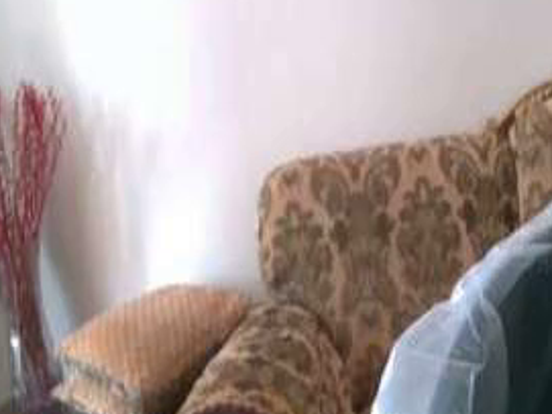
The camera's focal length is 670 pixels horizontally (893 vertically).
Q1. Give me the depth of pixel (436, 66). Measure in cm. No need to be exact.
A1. around 208 cm

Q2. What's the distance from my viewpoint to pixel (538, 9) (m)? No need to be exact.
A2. around 2.01 m

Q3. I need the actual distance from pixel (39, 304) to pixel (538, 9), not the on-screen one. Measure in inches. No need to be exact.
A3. around 68 in

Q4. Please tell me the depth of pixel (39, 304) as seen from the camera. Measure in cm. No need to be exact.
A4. around 221 cm

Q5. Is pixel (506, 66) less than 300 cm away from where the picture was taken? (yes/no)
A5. yes

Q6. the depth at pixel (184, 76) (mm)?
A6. around 2230 mm

